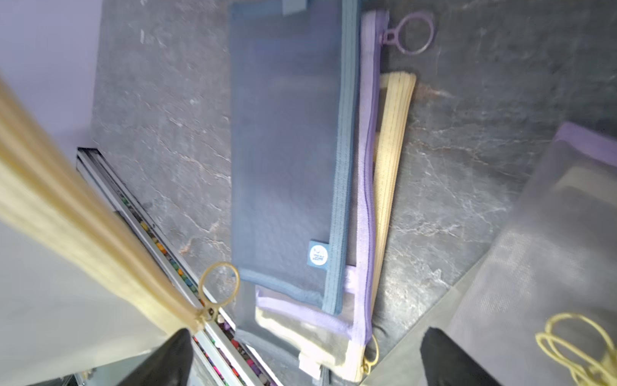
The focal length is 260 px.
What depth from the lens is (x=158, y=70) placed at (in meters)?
0.360

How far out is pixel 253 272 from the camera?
0.276 m

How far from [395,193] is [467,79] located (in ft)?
0.262

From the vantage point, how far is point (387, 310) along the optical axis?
200mm

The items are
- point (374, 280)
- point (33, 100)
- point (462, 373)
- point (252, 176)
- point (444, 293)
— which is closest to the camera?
point (462, 373)

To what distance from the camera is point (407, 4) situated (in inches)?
7.07

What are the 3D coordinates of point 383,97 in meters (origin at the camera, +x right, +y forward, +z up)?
(0.054, 0.189, 0.064)

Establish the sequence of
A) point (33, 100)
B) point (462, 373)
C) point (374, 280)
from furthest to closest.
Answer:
point (33, 100) > point (374, 280) > point (462, 373)

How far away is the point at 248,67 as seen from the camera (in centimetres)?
26.3

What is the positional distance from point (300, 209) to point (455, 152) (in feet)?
0.424

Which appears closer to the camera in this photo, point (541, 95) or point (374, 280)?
point (541, 95)

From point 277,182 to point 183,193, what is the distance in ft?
0.556

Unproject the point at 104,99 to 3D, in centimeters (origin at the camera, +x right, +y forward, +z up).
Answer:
(-37.5, 46.9, 15.8)

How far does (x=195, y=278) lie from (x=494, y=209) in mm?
340

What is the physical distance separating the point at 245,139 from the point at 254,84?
0.052 m

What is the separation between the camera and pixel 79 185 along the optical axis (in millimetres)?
85

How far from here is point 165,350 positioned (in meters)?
0.082

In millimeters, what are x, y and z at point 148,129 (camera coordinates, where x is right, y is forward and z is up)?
(-242, 386, 88)

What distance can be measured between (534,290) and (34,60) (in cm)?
72.8

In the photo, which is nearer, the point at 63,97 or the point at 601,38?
the point at 601,38

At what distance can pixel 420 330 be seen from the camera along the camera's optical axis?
18.5cm

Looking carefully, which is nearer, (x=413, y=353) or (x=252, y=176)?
(x=413, y=353)

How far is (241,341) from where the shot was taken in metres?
0.316
